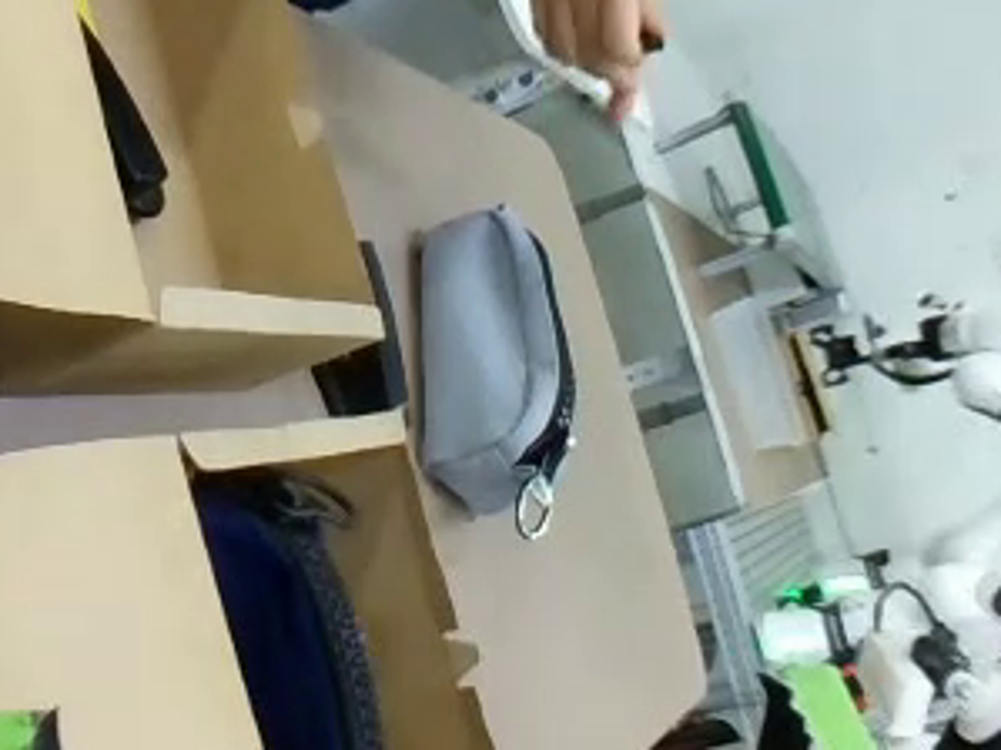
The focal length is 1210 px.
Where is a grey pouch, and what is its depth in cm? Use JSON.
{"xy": [500, 386], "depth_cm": 76.1}
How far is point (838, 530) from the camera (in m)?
3.14
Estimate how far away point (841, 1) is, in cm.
317.6
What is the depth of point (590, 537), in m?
1.00
